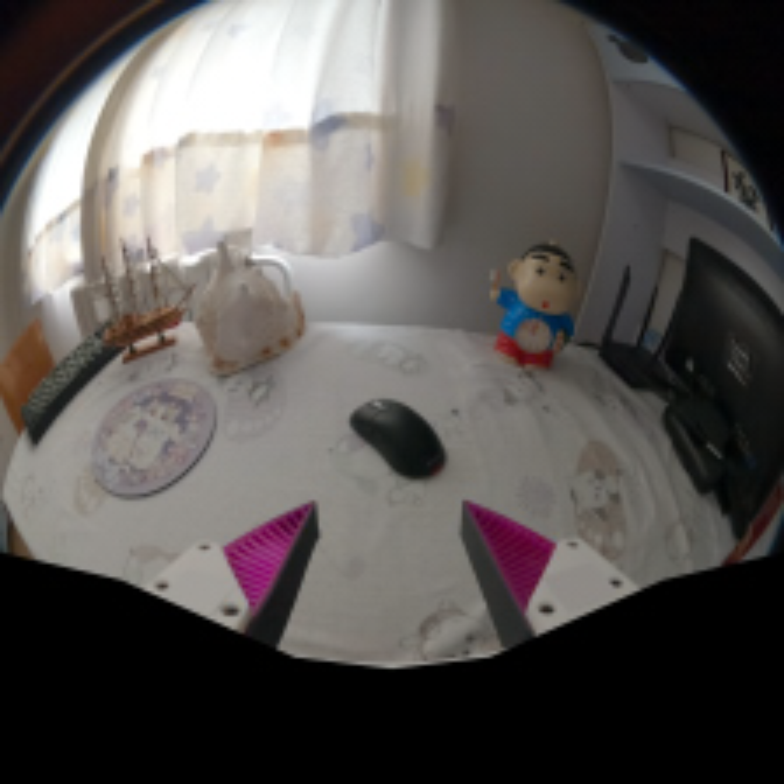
- the model ship depth estimate: 40.6 cm
- the small dark mouse depth estimate: 33.6 cm
- est. length of the small dark mouse: 11.2 cm
- true width of the small dark mouse: 5.9 cm
- the small dark mouse @ x=397, y=432 to the model ship @ x=141, y=323 dist: 50.0 cm
